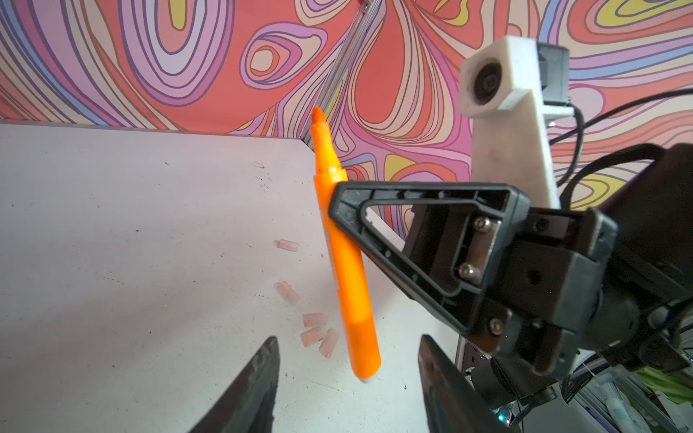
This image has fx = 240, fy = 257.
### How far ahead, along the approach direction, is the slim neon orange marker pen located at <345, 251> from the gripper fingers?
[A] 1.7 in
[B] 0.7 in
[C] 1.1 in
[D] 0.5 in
C

